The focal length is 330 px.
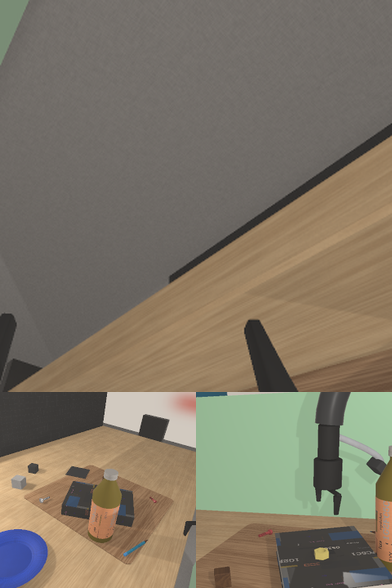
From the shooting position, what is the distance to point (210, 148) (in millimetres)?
1153

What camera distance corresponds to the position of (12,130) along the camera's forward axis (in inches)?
40.16

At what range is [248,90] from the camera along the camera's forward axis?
105.0 centimetres

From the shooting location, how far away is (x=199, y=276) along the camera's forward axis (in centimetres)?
15.6

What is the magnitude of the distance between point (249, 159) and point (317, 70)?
0.311m

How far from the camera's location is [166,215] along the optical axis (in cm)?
131.9

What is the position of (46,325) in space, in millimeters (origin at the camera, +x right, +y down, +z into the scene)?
(-894, 782, 1782)

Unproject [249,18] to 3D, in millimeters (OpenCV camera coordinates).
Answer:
(121, -441, 935)

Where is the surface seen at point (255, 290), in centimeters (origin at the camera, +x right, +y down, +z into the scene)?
(2.2, 3.8, 13.5)

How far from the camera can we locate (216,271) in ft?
0.492

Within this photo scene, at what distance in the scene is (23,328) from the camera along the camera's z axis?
178.6 centimetres

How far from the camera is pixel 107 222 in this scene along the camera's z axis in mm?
1314

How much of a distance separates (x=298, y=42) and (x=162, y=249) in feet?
2.883

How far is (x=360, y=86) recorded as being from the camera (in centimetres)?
108.9
